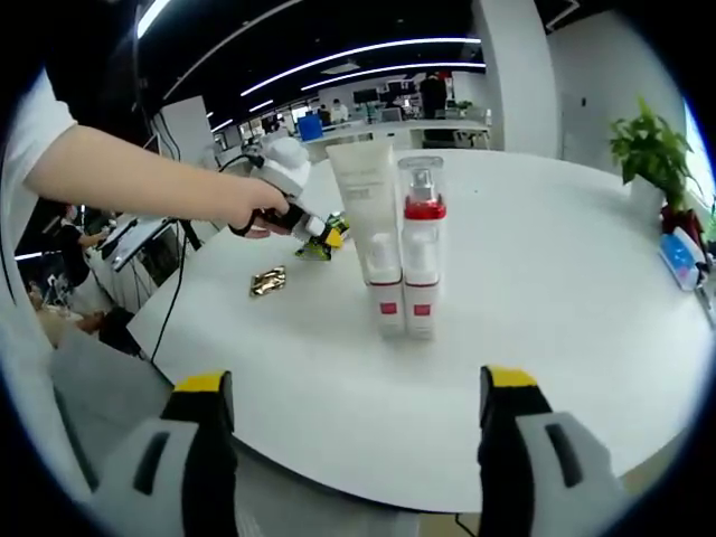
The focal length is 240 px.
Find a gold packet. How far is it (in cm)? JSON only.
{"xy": [272, 280], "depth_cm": 36.8}
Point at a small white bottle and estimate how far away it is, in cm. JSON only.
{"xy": [384, 254], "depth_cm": 18.2}
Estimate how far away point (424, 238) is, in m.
0.171
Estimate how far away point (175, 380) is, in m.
0.226
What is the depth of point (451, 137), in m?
2.633
